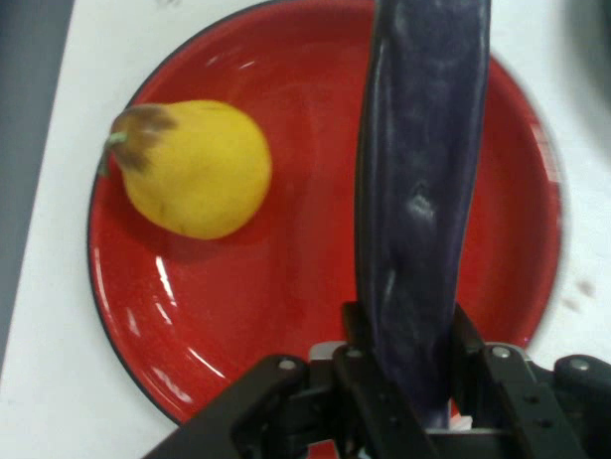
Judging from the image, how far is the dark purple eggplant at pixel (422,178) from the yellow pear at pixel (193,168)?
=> 147 millimetres
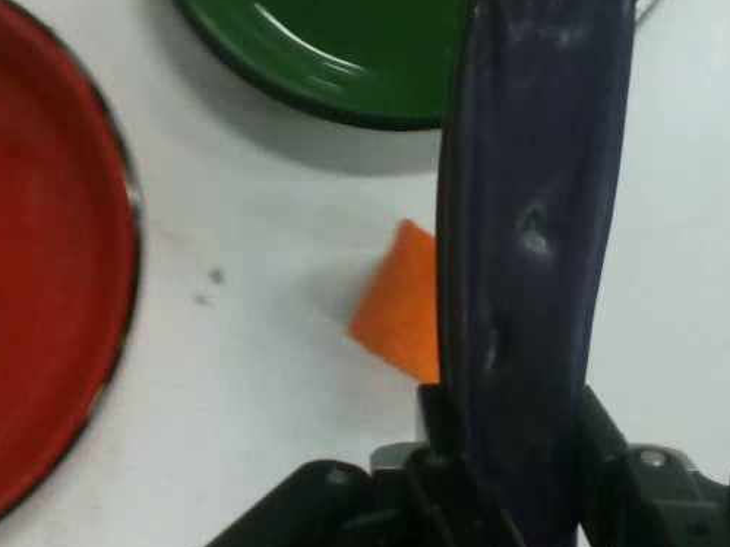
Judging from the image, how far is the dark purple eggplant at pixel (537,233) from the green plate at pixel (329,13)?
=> 233 millimetres
